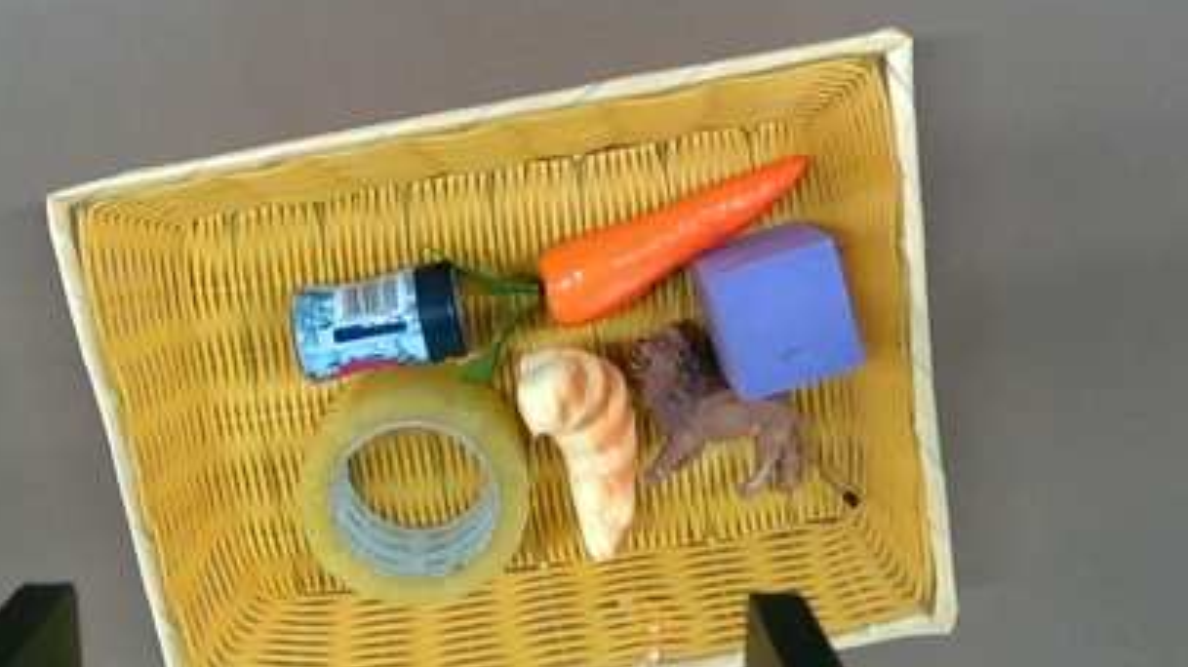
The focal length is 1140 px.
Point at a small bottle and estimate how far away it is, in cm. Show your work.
Pixel: (384, 320)
Opposite edges: (293, 338), (457, 308)
Size in the image = sqrt((457 - 293)^2 + (338 - 308)^2) = 167 px
Physical size ≈ 7.9 cm
Depth = focal length * physical size / size in the image = 1140 * 7.9 / 167 = 53.9 cm
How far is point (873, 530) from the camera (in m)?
0.574
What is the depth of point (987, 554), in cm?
59.6
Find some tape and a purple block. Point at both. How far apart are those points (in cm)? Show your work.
Tape: pixel (384, 560), depth ≈ 56.2 cm
Purple block: pixel (773, 291), depth ≈ 51.9 cm
Gap in the image plane ≈ 22.8 cm
Depth gap = 56.2 - 51.9 = 4.3 cm
Total distance = sqrt(gap in the image plane^2 + depth gap^2) = sqrt(22.8^2 + 4.3^2) = 23.2 cm
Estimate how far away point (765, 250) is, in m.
0.531
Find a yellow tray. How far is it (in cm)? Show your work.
Pixel: (182, 258)
Opposite edges: (120, 476), (926, 330)
Size in the image = sqrt((926 - 120)^2 + (476 - 330)^2) = 819 px
Physical size ≈ 38.3 cm
Depth = focal length * physical size / size in the image = 1140 * 38.3 / 819 = 53.3 cm
